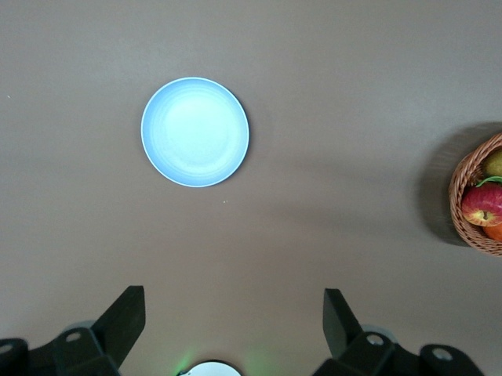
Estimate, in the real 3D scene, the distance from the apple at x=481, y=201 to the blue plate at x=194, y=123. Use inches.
Approximately 20.5 inches.
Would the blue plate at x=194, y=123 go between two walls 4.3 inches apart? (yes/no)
No.
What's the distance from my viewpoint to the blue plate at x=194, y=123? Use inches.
Approximately 22.6 inches.
